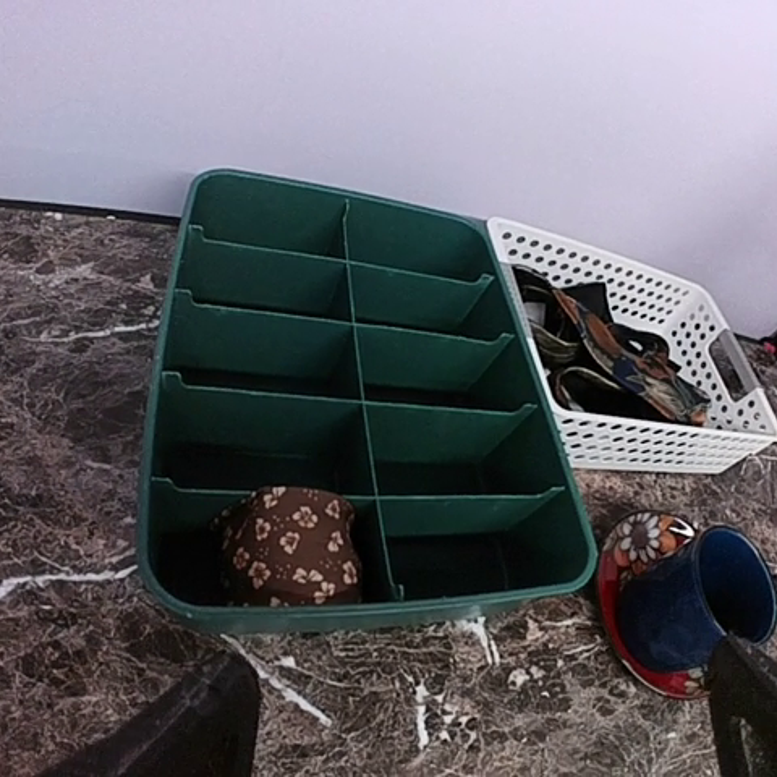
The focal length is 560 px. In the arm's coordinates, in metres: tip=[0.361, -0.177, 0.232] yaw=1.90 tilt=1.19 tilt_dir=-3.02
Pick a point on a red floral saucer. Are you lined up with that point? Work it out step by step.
Red floral saucer: at (649, 534)
Spot straight below the gripper: (292, 746)
Gap right in the image ≈ 0.259 m
Gap up in the image ≈ 0.177 m
Image right, in the arm's axes = (cos(yaw), sin(yaw)) = (cos(1.90), sin(1.90)) = (-0.323, 0.946)
Image up, in the arm's axes = (-sin(yaw), cos(yaw)) = (-0.946, -0.323)
Move = gap right * image right + gap up * image up = 0.259 * (-0.323, 0.946) + 0.177 * (-0.946, -0.323) = (-0.251, 0.188) m
Goal = tip + move = (0.361, -0.177) + (-0.251, 0.188) = (0.110, 0.011) m
Length of the move = sqrt((-0.251)^2 + 0.188^2) = 0.314 m
Lined up (within 0.02 m)? 0.314 >= 0.02, so no
